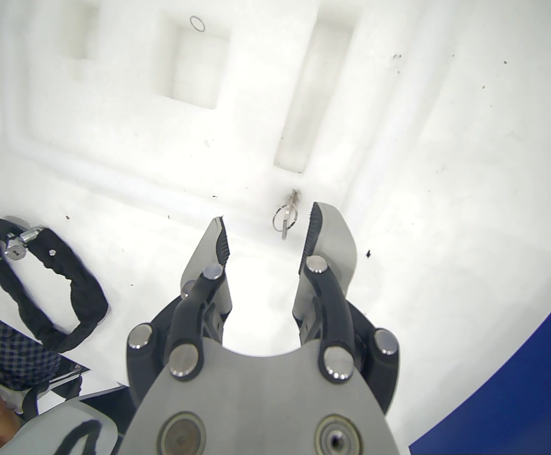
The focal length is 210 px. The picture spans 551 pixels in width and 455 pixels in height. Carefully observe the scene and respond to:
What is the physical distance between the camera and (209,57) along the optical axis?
12.9cm

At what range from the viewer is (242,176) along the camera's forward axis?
0.488ft

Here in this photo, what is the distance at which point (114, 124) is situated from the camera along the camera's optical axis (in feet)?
0.494

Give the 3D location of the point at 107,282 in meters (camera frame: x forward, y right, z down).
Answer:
(0.253, -0.202, 0.078)

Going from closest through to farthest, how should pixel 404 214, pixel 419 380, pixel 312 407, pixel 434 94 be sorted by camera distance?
pixel 312 407 < pixel 434 94 < pixel 404 214 < pixel 419 380

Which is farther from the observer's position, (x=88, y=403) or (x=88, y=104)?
(x=88, y=403)

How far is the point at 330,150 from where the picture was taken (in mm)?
134

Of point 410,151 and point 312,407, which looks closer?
point 312,407

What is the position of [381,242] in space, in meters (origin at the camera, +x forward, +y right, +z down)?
(0.183, 0.104, 0.020)

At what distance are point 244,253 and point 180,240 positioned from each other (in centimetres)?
6.9

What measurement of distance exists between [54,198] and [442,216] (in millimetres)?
399

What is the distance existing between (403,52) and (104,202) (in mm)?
284

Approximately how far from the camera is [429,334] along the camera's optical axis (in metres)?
0.209

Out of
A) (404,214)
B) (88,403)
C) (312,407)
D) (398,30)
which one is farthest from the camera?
(88,403)

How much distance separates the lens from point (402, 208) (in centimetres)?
17.0

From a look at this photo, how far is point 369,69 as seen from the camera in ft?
0.381

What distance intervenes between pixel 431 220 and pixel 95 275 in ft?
1.234

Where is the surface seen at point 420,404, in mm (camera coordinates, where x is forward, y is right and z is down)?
(249, 208, 248)

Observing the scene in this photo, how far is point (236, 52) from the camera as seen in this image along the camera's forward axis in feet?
0.413

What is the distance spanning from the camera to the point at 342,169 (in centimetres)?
13.6

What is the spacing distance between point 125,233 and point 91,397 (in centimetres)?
57.7

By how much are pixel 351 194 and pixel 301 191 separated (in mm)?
35
